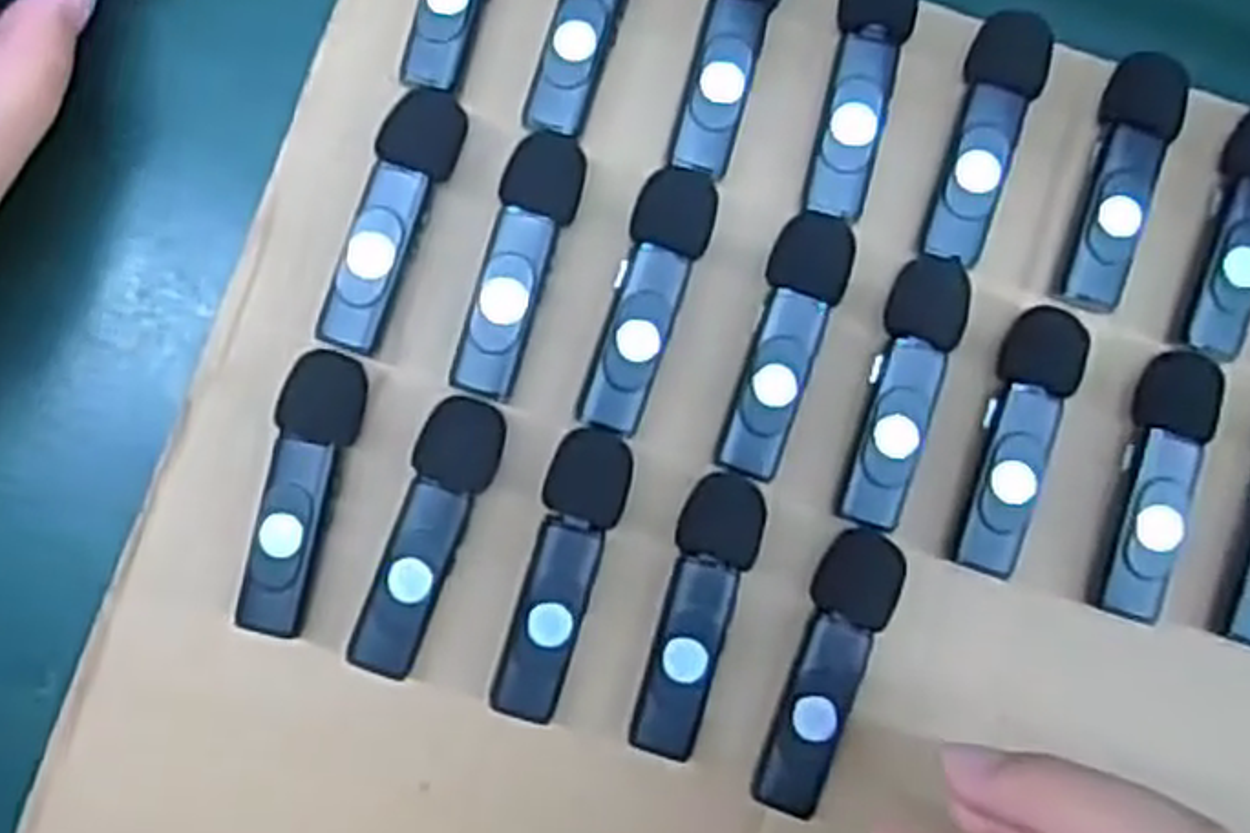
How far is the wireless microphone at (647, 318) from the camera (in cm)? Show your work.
Opposite edges: (691, 168), (605, 430)
True size across the line of sight ≈ 6.6 cm
Size in pixels = √((691 - 605)² + (430 - 168)²) = 276 px
Focal length ≈ 1300 px
Distance from the camera = focal length · true size / size in pixels = 1300 · 6.6 / 276 = 31.1 cm
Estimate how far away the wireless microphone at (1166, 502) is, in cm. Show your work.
Opposite edges: (1191, 351), (1120, 617)
True size across the line of sight ≈ 6.6 cm
Size in pixels = √((1191 - 1120)² + (617 - 351)²) = 275 px
Distance from the camera = focal length · true size / size in pixels = 1300 · 6.6 / 275 = 31.2 cm
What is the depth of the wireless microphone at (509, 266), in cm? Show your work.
Opposite edges: (557, 133), (470, 395)
True size across the line of sight ≈ 6.6 cm
Size in pixels = √((557 - 470)² + (395 - 133)²) = 276 px
Distance from the camera = focal length · true size / size in pixels = 1300 · 6.6 / 276 = 31.1 cm
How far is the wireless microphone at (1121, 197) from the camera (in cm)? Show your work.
Opposite edges: (1156, 54), (1093, 313)
True size across the line of sight ≈ 6.6 cm
Size in pixels = √((1156 - 1093)² + (313 - 54)²) = 267 px
Distance from the camera = focal length · true size / size in pixels = 1300 · 6.6 / 267 = 32.1 cm
